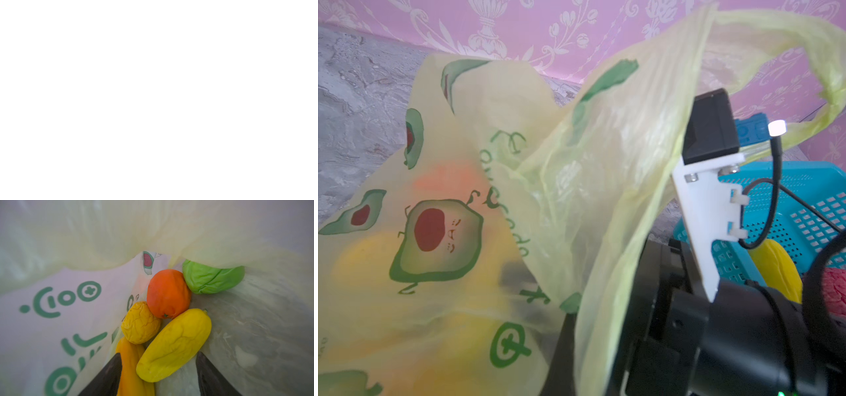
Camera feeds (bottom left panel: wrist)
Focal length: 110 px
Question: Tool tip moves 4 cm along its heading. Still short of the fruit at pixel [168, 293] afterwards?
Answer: yep

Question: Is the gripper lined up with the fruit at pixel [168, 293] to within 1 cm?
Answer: nope

